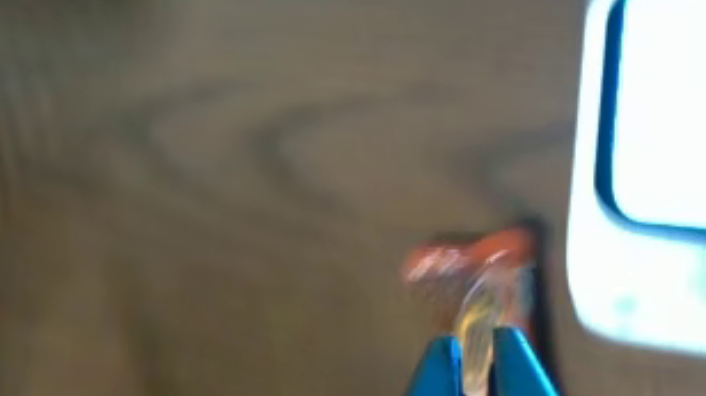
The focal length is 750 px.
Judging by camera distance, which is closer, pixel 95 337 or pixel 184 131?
pixel 95 337

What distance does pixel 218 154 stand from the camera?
0.40 meters

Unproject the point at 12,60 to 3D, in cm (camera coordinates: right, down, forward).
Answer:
(-21.3, -8.9, 49.7)

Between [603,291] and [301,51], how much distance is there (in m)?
0.23

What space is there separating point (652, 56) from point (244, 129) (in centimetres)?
22.7

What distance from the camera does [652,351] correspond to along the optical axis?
27.4 cm

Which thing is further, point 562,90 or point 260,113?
point 260,113

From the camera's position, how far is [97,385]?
37.1cm

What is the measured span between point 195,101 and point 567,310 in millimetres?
233

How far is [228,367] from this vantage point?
34.6 cm

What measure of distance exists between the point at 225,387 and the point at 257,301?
0.128ft

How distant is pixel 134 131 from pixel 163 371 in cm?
13.9

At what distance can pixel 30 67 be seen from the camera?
1.597 feet

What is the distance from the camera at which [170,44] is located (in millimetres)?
447

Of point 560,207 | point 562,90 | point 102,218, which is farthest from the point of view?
point 102,218

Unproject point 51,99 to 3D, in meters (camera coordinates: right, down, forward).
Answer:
(-0.177, -0.060, 0.467)

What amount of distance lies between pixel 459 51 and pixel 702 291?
0.18 metres

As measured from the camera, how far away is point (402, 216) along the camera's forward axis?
34.0 centimetres

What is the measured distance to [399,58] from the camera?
376 mm

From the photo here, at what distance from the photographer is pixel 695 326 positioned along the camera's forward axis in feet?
0.77

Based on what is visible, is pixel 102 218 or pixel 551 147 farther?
pixel 102 218

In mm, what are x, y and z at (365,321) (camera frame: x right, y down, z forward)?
(7, 52, 328)

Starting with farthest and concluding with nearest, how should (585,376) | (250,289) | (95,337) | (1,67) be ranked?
(1,67)
(95,337)
(250,289)
(585,376)
